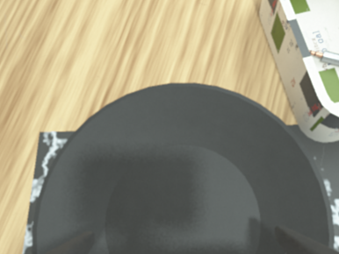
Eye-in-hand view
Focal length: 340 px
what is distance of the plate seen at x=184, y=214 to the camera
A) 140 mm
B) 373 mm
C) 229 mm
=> C
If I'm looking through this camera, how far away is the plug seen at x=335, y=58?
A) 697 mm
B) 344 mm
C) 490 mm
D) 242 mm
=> D
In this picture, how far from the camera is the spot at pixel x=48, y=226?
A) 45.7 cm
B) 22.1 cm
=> B
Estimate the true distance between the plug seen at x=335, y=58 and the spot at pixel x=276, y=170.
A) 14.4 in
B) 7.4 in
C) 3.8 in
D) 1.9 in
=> C
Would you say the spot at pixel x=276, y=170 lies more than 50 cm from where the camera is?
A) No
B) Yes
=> A
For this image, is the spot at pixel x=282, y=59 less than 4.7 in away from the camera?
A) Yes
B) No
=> B
